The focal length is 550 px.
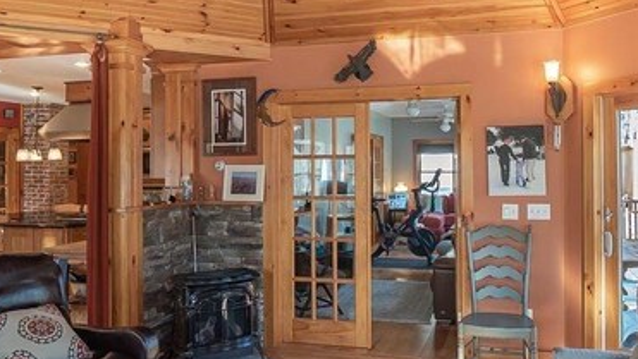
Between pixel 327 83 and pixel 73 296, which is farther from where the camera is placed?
pixel 73 296

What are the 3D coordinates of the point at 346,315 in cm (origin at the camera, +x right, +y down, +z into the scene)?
(24, 115, 475)

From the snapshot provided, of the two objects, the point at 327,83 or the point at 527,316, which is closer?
the point at 527,316

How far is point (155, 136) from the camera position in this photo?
490cm

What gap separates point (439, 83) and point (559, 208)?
1291 mm

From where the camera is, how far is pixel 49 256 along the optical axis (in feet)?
10.9

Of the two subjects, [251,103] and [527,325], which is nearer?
[527,325]

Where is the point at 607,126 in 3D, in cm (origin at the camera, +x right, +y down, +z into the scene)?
(200, -37, 366)

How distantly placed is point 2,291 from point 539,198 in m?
3.41

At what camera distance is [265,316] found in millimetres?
4639

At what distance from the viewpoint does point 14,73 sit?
6.69 metres

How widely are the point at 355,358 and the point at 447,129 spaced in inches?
287

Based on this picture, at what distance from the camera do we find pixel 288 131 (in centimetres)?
465

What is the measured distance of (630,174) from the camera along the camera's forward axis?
11.8 ft

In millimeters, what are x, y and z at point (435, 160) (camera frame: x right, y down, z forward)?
(2543, -414, 11793)

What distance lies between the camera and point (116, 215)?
3.90 meters

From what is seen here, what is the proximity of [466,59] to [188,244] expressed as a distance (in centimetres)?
268

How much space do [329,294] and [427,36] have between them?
7.44ft

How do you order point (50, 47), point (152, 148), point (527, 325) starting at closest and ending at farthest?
point (527, 325) → point (50, 47) → point (152, 148)

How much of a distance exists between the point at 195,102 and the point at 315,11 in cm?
135

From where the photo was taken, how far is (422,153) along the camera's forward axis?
1173 cm

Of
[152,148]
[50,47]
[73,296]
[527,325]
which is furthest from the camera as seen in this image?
[73,296]

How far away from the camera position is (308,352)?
4.44 m
